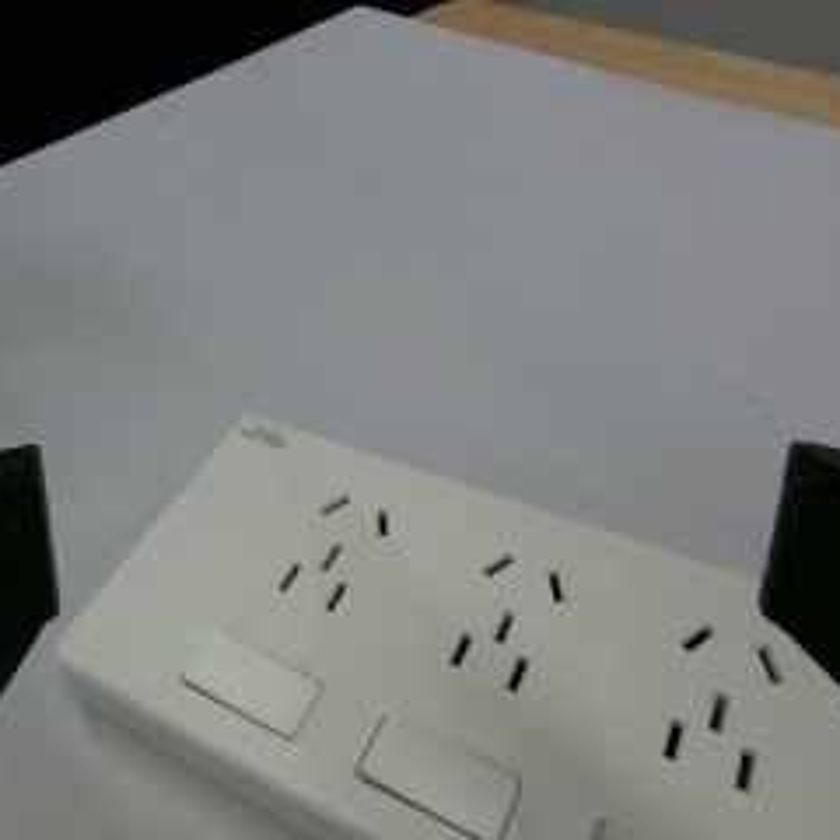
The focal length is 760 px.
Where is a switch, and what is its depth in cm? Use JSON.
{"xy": [253, 684], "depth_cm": 16.4}
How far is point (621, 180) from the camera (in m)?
0.33
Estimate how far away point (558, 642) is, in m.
0.16
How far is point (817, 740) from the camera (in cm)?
14.2
